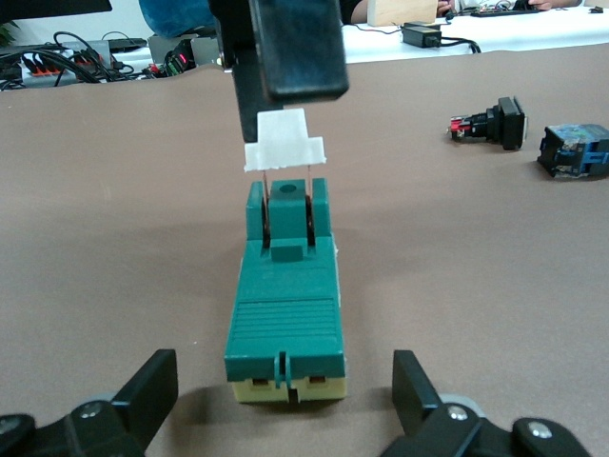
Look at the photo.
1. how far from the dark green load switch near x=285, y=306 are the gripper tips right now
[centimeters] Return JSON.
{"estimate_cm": 3.8}
